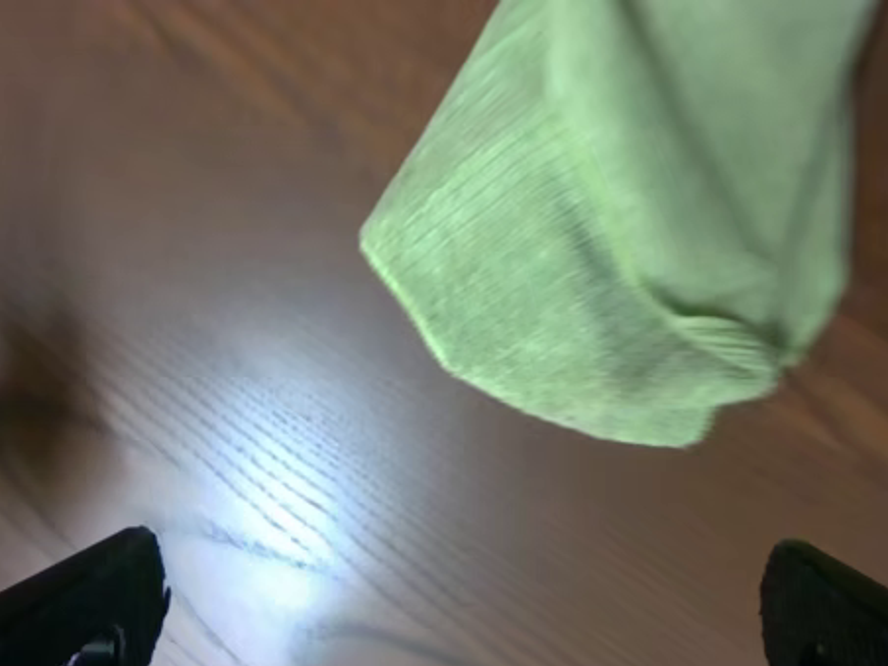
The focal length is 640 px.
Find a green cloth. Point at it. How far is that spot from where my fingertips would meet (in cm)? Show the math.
Where the fingertips would meet: pixel (456, 585), depth ≈ 9.5 cm
Green cloth: pixel (606, 228), depth ≈ 28.1 cm
Forward = object depth - fingertip depth = 28.1 - 9.5 = 18.6 cm
Right of the fingertips ≈ 6.5 cm
Down from the fingertips ≈ -8.9 cm
Straight-line distance = √(forward² + right² + down²) = √(18.6² + 6.5² + (-8.9)²) = 21.6 cm
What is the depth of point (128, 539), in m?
0.09
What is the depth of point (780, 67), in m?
0.27
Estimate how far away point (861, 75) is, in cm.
26.2
